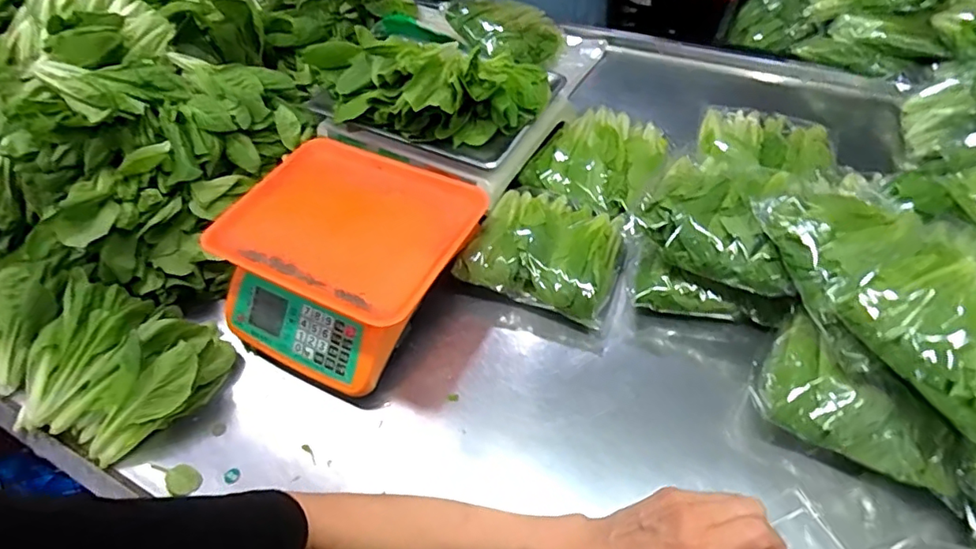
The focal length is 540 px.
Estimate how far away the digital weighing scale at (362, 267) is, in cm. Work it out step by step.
Endpoints: (388, 157), (263, 353)
Physical size: about 30.4 cm
Apparent size = sqrt((388 - 263)^2 + (353 - 157)^2) = 232 px
Depth = focal length * physical size / apparent size = 540 * 30.4 / 232 = 70.8 cm
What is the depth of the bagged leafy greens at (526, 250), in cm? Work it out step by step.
Endpoints: (479, 228), (616, 279)
Physical size: about 19.7 cm
Apparent size = sqrt((616 - 479)^2 + (279 - 228)^2) = 146 px
Depth = focal length * physical size / apparent size = 540 * 19.7 / 146 = 72.9 cm
